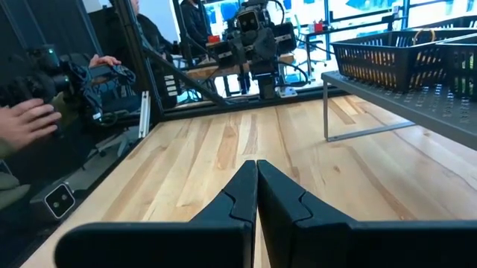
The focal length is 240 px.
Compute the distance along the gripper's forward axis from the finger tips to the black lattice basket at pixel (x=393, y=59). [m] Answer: 0.185 m ahead.
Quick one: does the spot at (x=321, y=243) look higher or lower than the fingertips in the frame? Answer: The spot at (x=321, y=243) is lower in the frame.
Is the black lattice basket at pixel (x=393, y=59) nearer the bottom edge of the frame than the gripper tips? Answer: No.
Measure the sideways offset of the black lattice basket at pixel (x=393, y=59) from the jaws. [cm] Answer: Probably 16.4 cm to the right.
